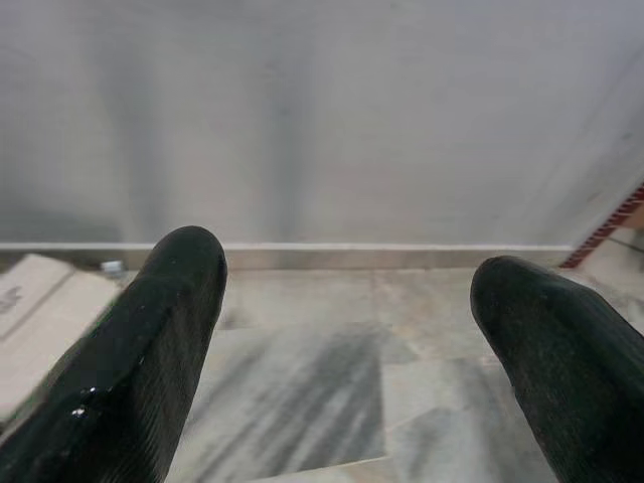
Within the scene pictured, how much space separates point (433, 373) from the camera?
38.52 inches

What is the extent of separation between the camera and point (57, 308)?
72.3 cm

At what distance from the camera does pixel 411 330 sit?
1.047 meters

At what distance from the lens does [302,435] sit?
0.832 m

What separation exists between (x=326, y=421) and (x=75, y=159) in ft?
2.391

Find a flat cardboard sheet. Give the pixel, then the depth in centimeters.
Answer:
[41,302], 72.5 centimeters

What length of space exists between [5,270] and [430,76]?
0.999m

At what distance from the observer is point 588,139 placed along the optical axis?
98.0cm

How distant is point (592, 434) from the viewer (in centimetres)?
6.3

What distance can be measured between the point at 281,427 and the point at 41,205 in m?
0.668

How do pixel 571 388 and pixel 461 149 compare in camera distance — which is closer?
pixel 571 388

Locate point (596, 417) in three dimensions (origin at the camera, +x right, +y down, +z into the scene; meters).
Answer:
(0.041, 0.027, 0.062)

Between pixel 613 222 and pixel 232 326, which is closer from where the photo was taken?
pixel 232 326

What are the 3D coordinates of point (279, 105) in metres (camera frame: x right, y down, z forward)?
(-0.089, -0.261, 0.791)

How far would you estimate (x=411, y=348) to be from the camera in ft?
3.314

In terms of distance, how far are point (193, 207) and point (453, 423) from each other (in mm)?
748

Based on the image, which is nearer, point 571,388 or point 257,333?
point 571,388

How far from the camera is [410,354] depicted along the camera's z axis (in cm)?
99.9
